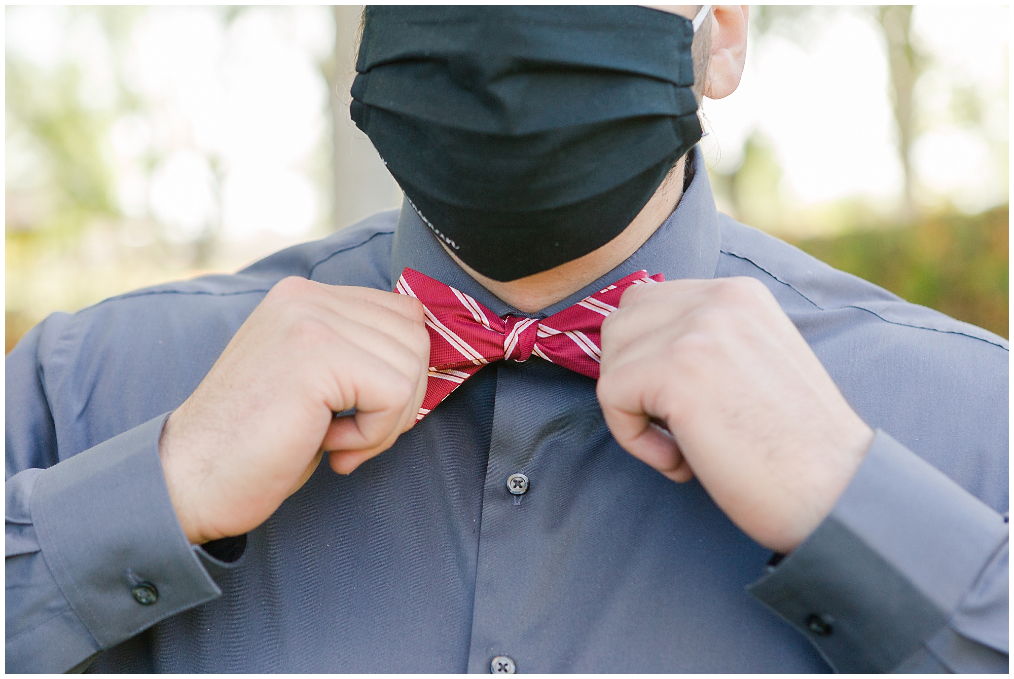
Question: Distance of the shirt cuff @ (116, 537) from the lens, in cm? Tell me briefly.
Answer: From the lens, the shirt cuff @ (116, 537) is about 45.5 cm away.

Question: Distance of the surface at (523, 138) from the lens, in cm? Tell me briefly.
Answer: From the lens, the surface at (523, 138) is about 44.7 cm away.

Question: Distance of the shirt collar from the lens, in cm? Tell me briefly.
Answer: From the lens, the shirt collar is about 53.4 cm away.

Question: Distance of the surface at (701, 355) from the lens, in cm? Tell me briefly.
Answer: From the lens, the surface at (701, 355) is about 42.8 cm away.

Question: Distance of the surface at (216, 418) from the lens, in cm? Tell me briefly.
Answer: From the lens, the surface at (216, 418) is about 45.9 cm away.

